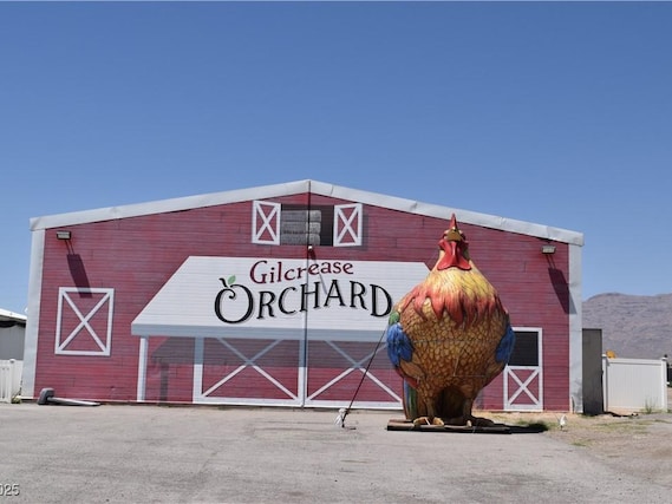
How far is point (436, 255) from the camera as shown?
2135 cm

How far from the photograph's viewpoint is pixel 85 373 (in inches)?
820

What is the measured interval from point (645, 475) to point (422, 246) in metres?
11.7

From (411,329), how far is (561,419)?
4353 millimetres

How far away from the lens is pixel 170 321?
21.0 meters

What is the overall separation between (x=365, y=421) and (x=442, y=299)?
15.4 ft

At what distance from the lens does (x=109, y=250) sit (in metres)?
21.3

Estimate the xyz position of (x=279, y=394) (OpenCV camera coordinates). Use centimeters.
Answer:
(-146, 368, 2091)

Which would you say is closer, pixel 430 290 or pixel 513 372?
pixel 430 290

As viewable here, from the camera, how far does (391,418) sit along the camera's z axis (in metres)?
19.6

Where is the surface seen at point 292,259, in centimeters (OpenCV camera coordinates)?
(-115, 19, 2143)

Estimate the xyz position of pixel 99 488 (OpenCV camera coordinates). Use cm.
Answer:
(-242, 242, 829)

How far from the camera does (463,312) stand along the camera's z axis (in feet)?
46.9

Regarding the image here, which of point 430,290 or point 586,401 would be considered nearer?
point 430,290

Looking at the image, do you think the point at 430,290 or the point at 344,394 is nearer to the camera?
the point at 430,290

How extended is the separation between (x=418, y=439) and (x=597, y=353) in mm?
11448

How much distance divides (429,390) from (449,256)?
99.5 inches

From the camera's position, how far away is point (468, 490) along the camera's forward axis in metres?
8.83

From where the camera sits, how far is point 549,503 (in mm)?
8272

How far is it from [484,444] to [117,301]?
37.3ft

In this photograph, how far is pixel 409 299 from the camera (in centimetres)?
1506
